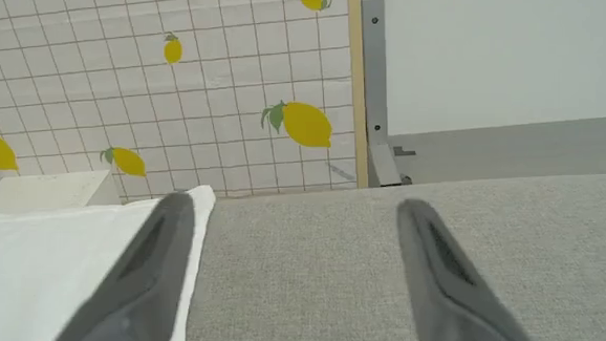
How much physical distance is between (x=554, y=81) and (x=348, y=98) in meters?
0.460

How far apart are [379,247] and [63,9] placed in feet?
2.329

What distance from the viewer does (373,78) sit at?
1008 millimetres

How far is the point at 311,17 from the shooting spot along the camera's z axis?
0.804 meters

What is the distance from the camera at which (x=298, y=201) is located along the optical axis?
1.335 feet

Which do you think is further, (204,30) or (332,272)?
(204,30)

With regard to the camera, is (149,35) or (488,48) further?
(488,48)

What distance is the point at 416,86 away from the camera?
1.056 metres

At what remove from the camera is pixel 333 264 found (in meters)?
0.328

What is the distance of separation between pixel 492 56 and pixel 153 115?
65.5 centimetres

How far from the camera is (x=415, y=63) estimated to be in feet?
3.388

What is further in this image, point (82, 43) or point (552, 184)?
point (82, 43)

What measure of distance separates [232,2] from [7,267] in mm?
561

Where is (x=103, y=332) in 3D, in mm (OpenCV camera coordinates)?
(-29, 23, 74)

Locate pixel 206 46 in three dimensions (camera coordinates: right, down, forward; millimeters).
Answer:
(-157, -201, 833)

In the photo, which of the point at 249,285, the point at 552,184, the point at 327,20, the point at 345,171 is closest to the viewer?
the point at 249,285

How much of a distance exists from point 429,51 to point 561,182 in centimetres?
66.1

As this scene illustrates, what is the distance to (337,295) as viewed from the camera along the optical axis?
302 millimetres

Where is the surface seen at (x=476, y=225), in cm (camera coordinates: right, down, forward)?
(11.8, 3.7, 35.9)

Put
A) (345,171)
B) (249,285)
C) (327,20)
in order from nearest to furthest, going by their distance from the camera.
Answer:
(249,285)
(327,20)
(345,171)

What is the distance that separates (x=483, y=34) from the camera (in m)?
1.000

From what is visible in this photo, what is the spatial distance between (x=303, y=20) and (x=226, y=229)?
0.514 metres

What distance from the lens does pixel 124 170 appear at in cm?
96.0
